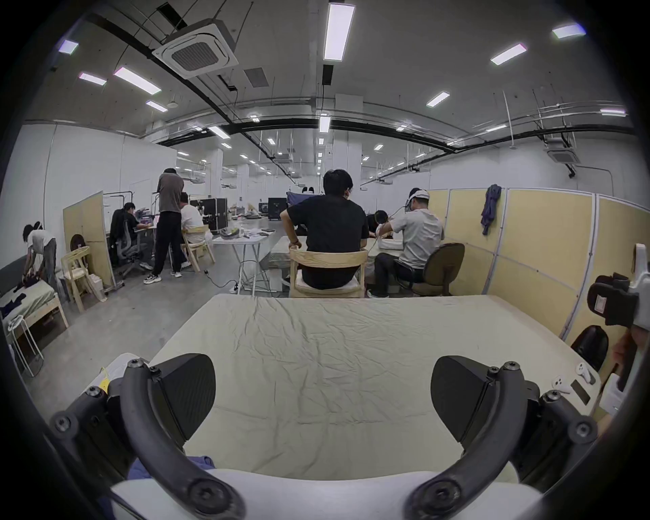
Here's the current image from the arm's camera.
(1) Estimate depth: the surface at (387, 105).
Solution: 5.58 m.
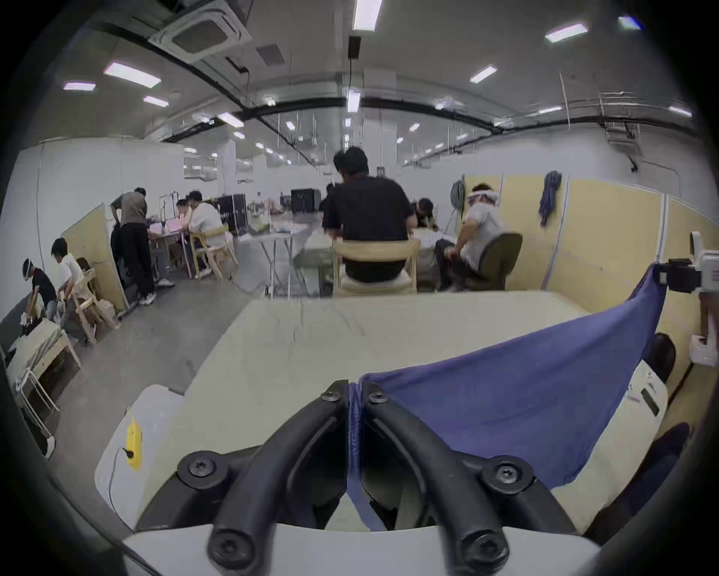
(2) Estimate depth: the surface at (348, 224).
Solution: 1.15 m.
